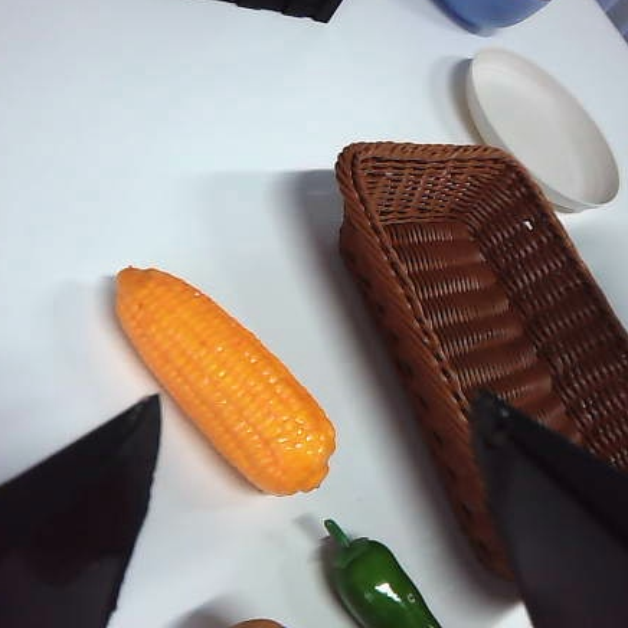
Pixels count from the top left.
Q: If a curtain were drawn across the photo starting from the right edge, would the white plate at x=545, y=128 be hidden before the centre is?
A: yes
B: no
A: A: yes
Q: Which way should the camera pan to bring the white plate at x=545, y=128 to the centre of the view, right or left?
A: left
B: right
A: B: right
